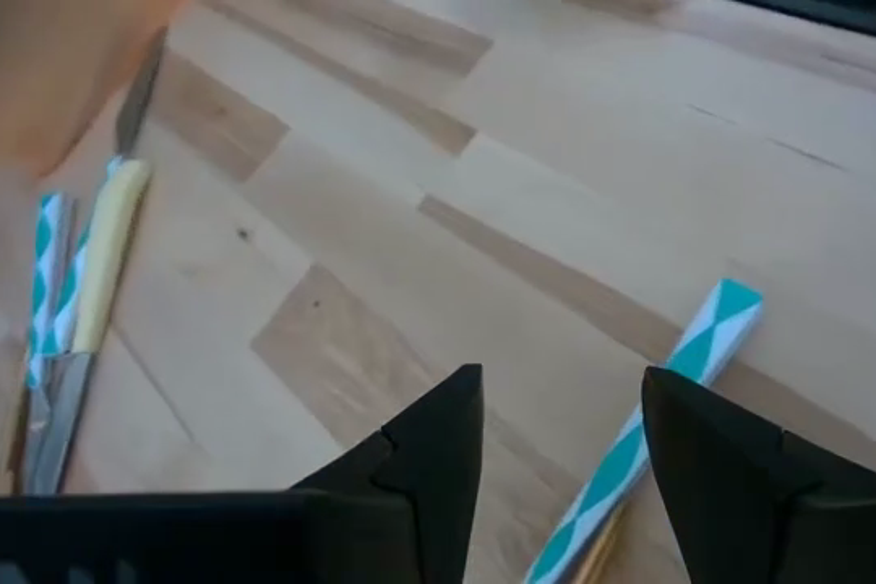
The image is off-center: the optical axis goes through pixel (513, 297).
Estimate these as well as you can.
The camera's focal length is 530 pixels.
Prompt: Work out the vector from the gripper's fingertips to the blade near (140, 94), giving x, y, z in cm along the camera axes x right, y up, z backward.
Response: [-24.3, 14.5, -21.3]

